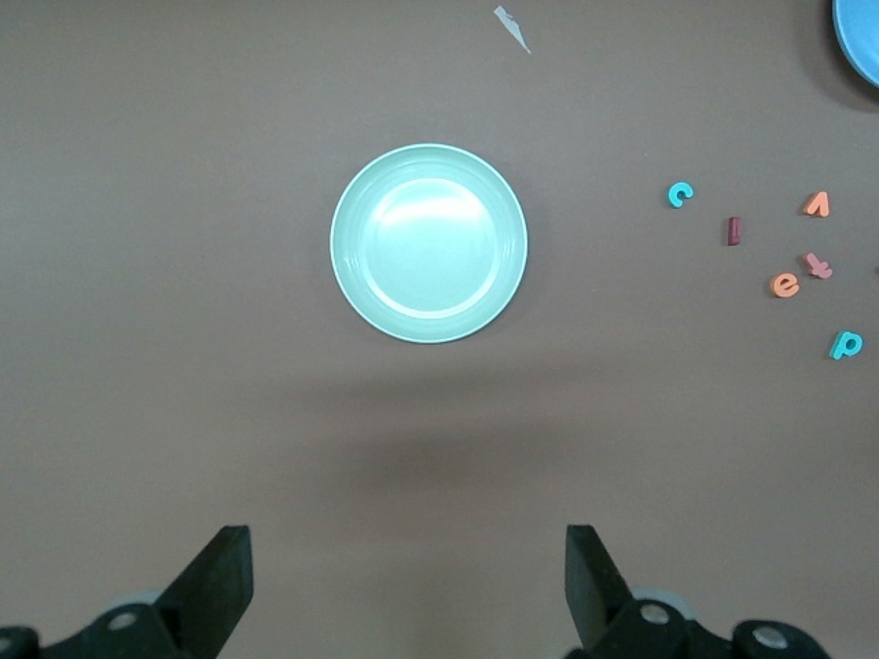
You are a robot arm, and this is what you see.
Work out how far the plate at pixel (429, 236) is from the camera's viewpoint. Give it in inches. Answer in a sentence.
Answer: In camera coordinates, the plate at pixel (429, 236) has a depth of 21.6 inches.
For the plate at pixel (429, 236), is its width over 3.1 inches?
Answer: Yep.
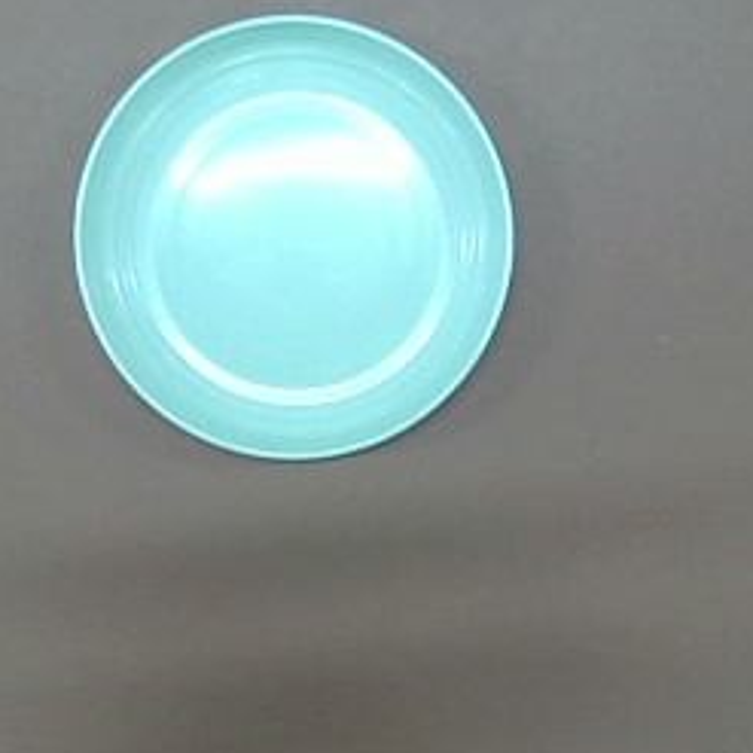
Work out how far the plate at pixel (294, 221) is from the camera's viewpoint. Give it in inches. Answer in a sentence.
Answer: In camera coordinates, the plate at pixel (294, 221) has a depth of 21.5 inches.
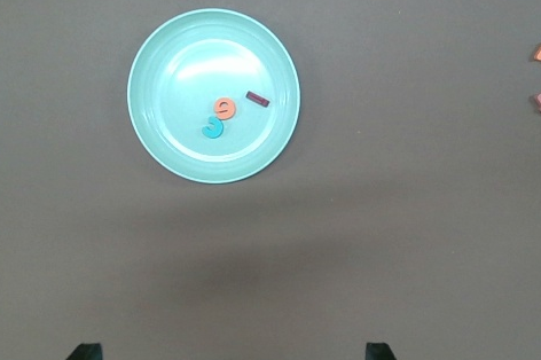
Work out how far the plate at pixel (212, 54) is from the camera's viewpoint. Give it in inches. Answer in a sentence.
Answer: In camera coordinates, the plate at pixel (212, 54) has a depth of 20.4 inches.
